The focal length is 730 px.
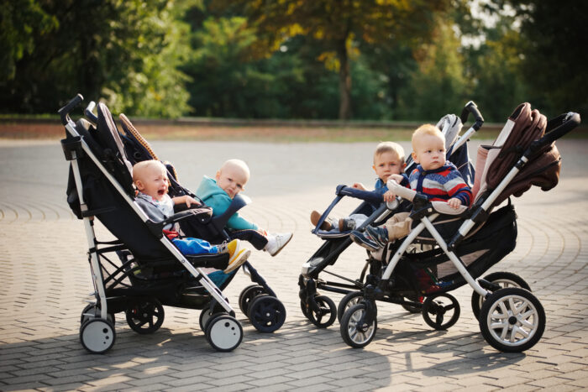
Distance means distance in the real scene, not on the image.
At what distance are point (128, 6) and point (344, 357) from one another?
92.0 ft

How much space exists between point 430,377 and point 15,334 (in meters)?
2.91

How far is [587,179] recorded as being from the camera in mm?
15023

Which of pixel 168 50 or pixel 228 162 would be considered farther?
pixel 168 50

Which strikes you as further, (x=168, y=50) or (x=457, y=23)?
(x=457, y=23)

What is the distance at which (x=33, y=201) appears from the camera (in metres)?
11.5

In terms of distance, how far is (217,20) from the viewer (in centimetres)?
5150

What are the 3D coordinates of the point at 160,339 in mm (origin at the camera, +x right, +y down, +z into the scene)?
(-928, 1001, 5098)

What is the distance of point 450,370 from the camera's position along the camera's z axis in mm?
4438

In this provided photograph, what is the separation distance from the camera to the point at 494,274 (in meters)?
5.21

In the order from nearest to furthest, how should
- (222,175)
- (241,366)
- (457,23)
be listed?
1. (241,366)
2. (222,175)
3. (457,23)

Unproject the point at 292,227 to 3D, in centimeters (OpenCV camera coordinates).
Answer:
(-2, 41, 941)

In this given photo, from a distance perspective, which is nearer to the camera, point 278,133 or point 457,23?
point 278,133

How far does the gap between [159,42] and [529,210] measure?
24372 mm

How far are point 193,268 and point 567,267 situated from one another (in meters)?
4.21

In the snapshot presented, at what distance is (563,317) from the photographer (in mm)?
5566

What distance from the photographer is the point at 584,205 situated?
37.8ft

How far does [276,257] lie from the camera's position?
7.92m

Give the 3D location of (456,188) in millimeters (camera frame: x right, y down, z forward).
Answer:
(1112, -52, 5008)

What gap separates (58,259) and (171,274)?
3.18m

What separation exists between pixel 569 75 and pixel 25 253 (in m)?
24.5

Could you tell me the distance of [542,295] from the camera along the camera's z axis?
20.4ft

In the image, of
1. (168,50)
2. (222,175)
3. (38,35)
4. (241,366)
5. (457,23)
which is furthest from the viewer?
(457,23)
